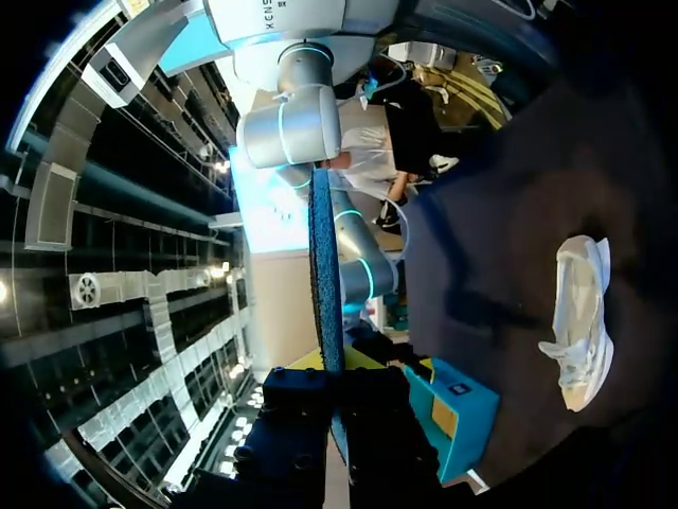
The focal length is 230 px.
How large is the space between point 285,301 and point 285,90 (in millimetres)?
2275

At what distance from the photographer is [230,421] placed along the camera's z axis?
4795 millimetres

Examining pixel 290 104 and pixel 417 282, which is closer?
pixel 290 104

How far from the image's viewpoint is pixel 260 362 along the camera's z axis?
6726 mm

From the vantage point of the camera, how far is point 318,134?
32.2 centimetres

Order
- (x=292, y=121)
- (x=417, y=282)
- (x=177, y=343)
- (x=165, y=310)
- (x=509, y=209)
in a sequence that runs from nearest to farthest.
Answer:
(x=292, y=121) < (x=509, y=209) < (x=417, y=282) < (x=165, y=310) < (x=177, y=343)

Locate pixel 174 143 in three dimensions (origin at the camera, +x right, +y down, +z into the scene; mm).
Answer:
(-3984, -2829, 3840)

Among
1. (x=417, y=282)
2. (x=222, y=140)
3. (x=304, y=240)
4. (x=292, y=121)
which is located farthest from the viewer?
(x=222, y=140)

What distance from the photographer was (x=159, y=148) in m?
3.371

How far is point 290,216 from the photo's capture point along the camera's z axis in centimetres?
191.3

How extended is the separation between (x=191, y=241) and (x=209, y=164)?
92.65 inches

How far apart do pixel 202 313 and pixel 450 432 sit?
20.584 ft

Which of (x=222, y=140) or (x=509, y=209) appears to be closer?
(x=509, y=209)

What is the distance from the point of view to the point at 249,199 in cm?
172.7

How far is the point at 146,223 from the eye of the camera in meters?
3.390

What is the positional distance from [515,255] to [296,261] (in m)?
2.155

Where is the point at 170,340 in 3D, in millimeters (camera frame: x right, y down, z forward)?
(-3395, 1649, 3390)

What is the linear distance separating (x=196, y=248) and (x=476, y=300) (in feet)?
20.908

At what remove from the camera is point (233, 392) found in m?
5.673

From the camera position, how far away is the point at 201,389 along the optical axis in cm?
416.8

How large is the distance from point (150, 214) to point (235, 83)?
3.317m

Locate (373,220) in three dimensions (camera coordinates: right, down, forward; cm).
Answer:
(35.5, -38.9, 216.8)

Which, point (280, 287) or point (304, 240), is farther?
point (280, 287)
